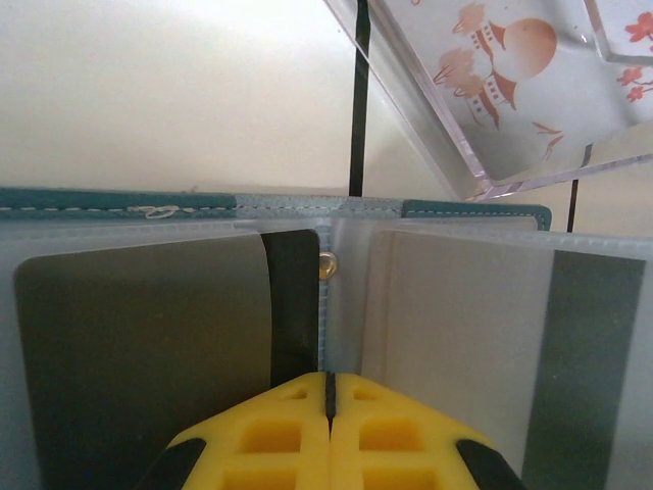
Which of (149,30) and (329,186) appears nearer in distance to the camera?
(149,30)

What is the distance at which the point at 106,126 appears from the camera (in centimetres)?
6.9

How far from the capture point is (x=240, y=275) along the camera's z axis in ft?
0.277

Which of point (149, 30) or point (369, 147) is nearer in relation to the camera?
point (149, 30)

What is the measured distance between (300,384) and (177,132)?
0.182 feet

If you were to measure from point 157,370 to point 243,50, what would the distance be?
2.54 inches

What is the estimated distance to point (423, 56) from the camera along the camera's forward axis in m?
0.091

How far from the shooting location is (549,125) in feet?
0.313

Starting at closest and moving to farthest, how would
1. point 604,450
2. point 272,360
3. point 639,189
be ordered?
point 604,450 < point 272,360 < point 639,189

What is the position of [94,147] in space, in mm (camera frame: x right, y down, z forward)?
(-40, -17, 69)

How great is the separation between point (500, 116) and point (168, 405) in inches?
3.87

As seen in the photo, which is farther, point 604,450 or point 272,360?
point 272,360

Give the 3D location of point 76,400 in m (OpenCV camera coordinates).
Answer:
(-0.043, 0.027, 0.069)

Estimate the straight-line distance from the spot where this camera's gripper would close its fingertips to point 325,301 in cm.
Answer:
2.2

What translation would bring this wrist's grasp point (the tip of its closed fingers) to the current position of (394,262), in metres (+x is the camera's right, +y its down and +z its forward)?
(0.015, -0.031, 0.000)

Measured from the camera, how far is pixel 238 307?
3.35 inches

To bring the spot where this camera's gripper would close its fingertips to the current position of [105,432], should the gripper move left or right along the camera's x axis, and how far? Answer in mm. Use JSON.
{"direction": "left", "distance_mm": 41}

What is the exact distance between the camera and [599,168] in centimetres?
15.5

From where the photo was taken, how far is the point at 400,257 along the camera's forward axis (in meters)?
0.093

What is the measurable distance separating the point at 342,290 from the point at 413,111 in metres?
0.049

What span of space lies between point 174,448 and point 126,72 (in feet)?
0.205

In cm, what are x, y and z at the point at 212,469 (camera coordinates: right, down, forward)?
(-1.6, 3.1, 5.6)

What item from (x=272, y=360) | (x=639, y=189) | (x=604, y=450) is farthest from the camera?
(x=639, y=189)

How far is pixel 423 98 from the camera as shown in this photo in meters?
0.100

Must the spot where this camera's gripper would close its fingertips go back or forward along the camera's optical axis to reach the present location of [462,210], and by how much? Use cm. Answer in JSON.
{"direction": "forward", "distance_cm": 1.7}

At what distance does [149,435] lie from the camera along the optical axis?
78 millimetres

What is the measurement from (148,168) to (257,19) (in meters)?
0.037
